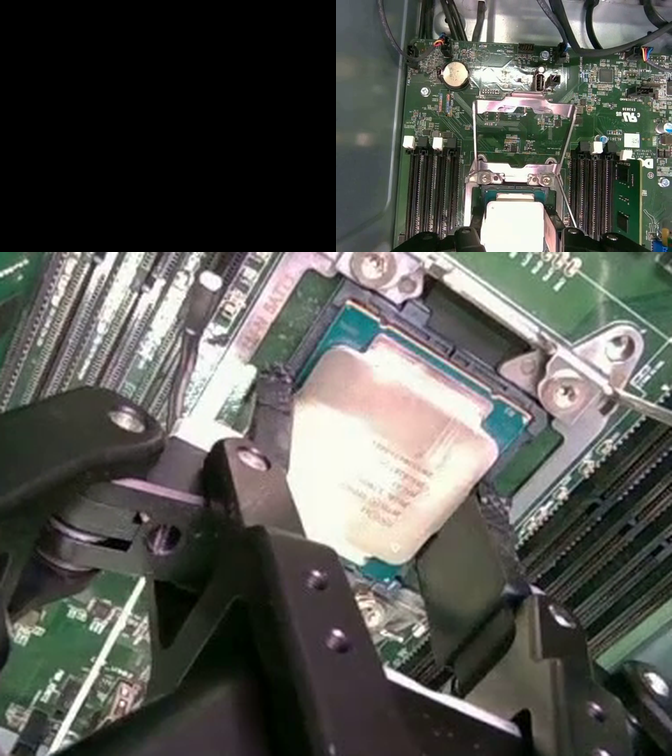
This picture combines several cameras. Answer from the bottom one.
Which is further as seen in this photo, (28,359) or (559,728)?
(28,359)

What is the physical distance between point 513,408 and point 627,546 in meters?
0.047

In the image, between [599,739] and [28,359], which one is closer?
[599,739]

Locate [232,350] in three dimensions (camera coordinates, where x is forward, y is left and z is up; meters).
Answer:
(0.144, 0.021, 0.031)

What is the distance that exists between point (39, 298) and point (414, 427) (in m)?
0.079

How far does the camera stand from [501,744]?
3.46 inches

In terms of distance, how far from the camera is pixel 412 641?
0.184 metres

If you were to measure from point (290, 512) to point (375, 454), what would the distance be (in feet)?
0.158

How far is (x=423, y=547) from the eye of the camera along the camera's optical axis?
0.162 meters

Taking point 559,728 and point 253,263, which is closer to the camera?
point 559,728

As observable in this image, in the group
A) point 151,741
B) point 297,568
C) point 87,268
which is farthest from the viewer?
point 87,268

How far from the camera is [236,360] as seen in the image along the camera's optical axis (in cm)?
14.5

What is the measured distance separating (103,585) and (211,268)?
3.48 inches

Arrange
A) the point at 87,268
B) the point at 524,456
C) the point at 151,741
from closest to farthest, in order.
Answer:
the point at 151,741 → the point at 87,268 → the point at 524,456

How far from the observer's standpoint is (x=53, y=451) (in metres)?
0.090

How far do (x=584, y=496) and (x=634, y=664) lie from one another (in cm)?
5.0

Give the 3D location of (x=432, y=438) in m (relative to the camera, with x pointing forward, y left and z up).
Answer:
(0.147, -0.020, 0.013)

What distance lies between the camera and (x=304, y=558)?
0.088 m

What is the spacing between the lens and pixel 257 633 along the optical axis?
8.1 centimetres

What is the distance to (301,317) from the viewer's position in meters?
0.140

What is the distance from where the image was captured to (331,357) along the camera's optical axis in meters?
0.138

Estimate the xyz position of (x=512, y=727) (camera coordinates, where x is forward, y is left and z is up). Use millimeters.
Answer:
(93, -23, -30)

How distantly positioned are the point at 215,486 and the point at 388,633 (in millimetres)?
86
